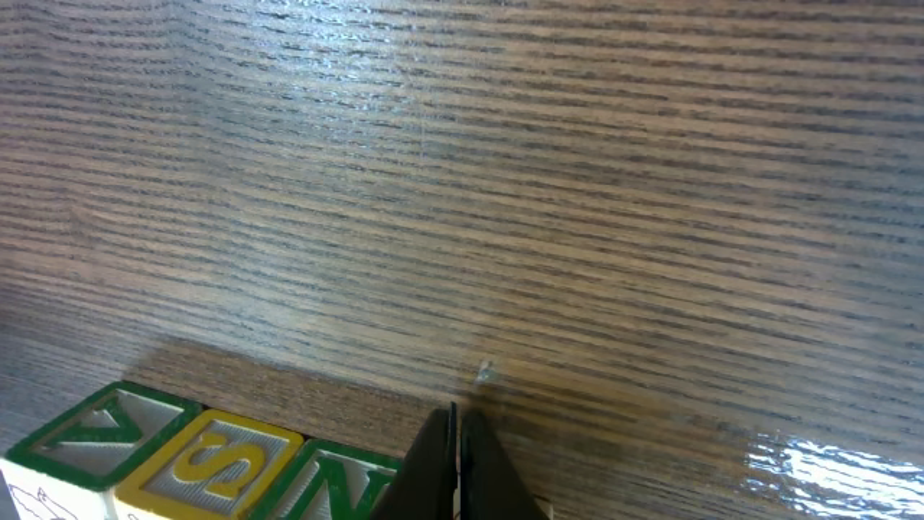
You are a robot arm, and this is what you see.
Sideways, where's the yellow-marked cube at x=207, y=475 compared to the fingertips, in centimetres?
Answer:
5.5 cm to the left
